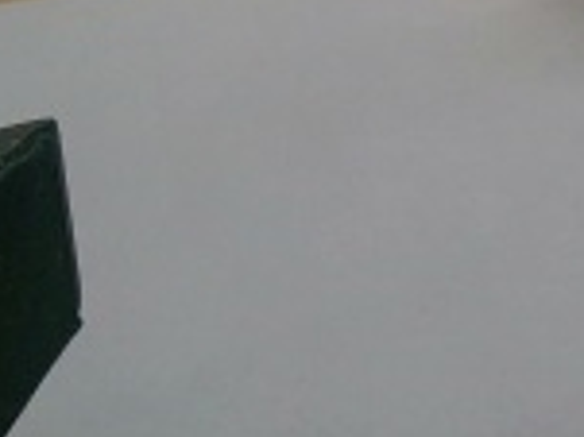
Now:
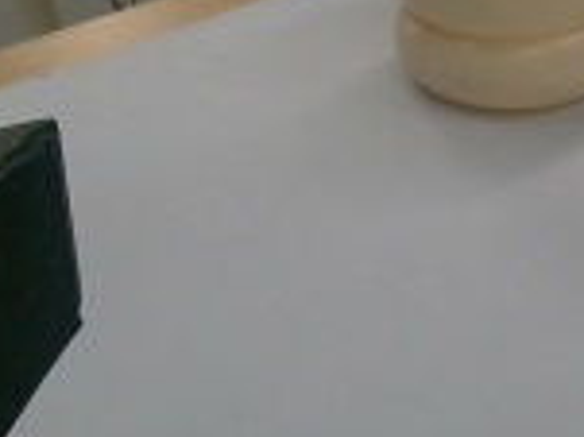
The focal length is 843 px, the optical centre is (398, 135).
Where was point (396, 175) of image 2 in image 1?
out of view
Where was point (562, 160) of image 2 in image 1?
out of view
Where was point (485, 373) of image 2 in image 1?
out of view
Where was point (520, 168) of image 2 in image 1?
out of view
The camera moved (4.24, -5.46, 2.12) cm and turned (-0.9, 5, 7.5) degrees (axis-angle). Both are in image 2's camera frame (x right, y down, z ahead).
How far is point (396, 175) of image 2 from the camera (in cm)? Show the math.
Match in image 1: out of view, so can't triangulate
Depth ~ 31.4 cm
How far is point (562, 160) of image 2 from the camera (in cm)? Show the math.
Match in image 1: out of view, so can't triangulate
Depth ~ 31.1 cm
